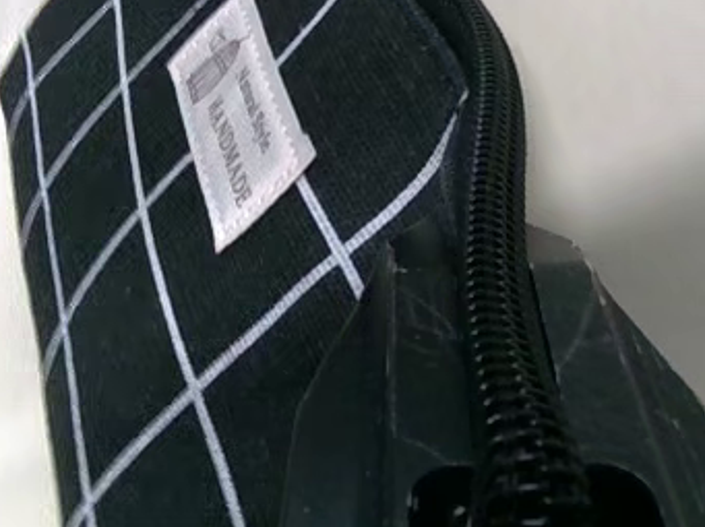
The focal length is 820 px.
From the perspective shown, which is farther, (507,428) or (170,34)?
(170,34)

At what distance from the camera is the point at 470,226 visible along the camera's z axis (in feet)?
0.267

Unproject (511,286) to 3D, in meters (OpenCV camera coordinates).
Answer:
(0.015, 0.002, 0.074)

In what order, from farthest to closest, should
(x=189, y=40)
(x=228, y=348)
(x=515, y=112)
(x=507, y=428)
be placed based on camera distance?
(x=189, y=40), (x=228, y=348), (x=515, y=112), (x=507, y=428)

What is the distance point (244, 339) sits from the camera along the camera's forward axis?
0.128 metres

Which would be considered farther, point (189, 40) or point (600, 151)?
point (189, 40)

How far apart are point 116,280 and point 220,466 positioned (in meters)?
0.050

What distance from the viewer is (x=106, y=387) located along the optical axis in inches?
6.00

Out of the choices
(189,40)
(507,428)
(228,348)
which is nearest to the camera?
(507,428)

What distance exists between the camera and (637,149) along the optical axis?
0.111 metres

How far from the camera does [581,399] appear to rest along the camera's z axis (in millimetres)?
65

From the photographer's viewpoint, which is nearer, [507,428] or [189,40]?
[507,428]

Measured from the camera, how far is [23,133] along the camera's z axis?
21.4 cm

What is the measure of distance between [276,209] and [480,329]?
6.6 cm

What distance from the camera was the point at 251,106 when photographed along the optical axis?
5.68 inches

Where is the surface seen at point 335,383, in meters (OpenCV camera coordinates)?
(-0.001, 0.011, 0.072)

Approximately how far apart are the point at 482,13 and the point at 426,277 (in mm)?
59

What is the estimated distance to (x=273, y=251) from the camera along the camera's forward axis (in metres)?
0.128

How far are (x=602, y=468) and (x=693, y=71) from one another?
70 millimetres

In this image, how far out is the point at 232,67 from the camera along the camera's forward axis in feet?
0.506

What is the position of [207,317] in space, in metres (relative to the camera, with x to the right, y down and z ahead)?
(-0.024, 0.009, 0.136)

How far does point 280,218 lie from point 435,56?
0.035 metres
